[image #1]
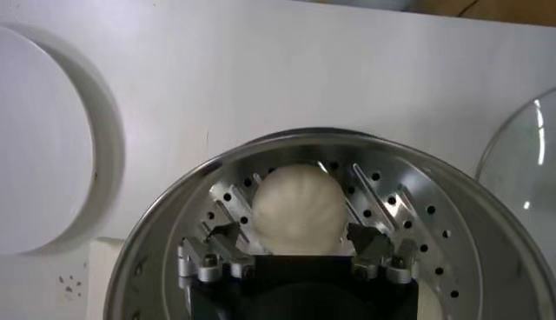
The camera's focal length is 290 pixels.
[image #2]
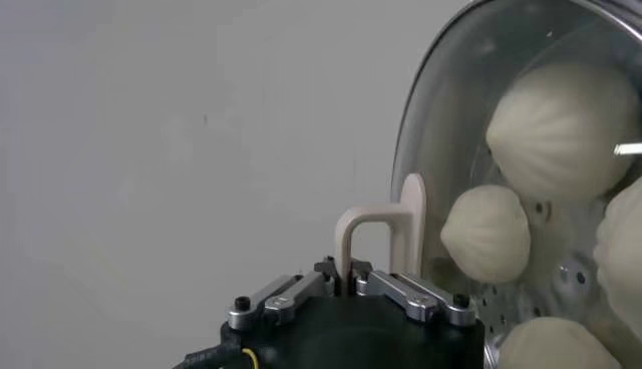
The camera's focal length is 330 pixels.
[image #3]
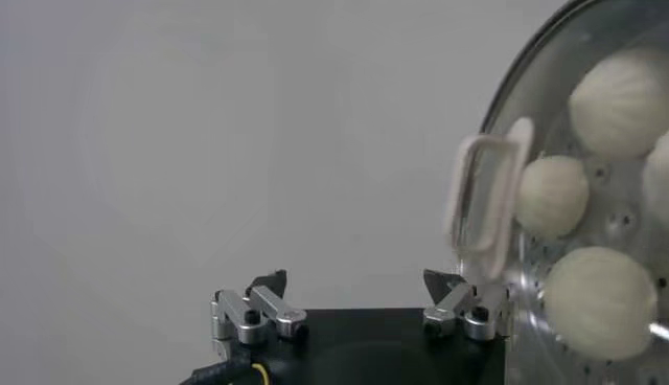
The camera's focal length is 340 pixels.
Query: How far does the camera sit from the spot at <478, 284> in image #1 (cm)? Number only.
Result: 23.6
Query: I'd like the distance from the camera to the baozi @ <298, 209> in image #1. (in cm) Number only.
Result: 20.4
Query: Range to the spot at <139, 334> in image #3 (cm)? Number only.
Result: 56.9
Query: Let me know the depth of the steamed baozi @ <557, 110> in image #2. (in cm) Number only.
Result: 16.4
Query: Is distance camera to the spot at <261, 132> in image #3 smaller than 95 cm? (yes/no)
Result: yes
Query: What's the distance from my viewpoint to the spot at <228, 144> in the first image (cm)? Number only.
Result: 39.3
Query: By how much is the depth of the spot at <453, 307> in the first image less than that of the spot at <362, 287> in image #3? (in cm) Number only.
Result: 32.3
